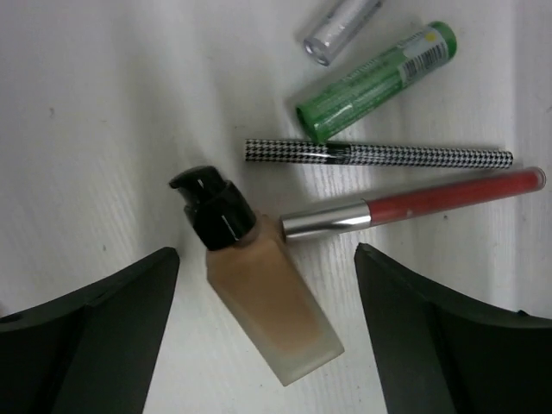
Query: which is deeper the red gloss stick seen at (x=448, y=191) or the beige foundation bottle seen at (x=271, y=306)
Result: The red gloss stick
